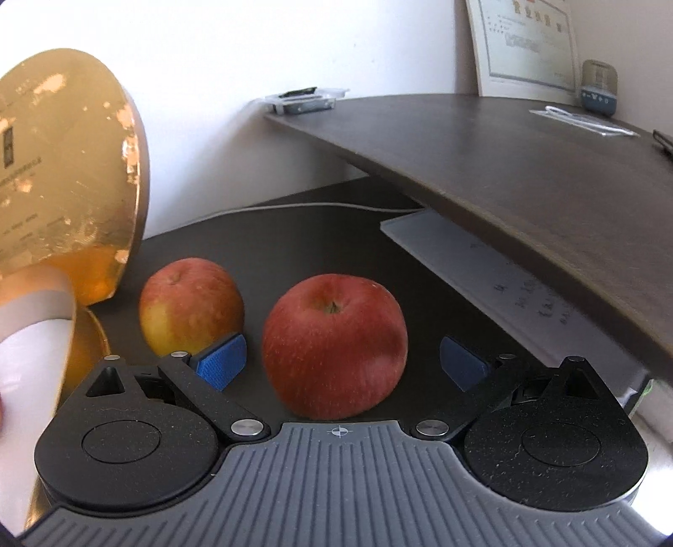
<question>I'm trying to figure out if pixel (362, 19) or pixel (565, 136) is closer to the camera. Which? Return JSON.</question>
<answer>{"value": "pixel (565, 136)"}</answer>
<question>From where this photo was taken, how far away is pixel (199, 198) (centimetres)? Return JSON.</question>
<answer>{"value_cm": 40.8}</answer>
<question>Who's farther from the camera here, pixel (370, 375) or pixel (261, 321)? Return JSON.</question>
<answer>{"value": "pixel (261, 321)"}</answer>
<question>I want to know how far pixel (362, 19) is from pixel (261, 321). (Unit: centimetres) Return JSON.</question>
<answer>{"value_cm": 43.3}</answer>
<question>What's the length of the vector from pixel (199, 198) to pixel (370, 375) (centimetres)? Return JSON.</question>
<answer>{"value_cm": 37.1}</answer>
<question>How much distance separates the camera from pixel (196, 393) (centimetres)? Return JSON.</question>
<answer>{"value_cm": 6.8}</answer>
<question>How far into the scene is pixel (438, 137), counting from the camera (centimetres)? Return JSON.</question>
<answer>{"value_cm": 18.1}</answer>
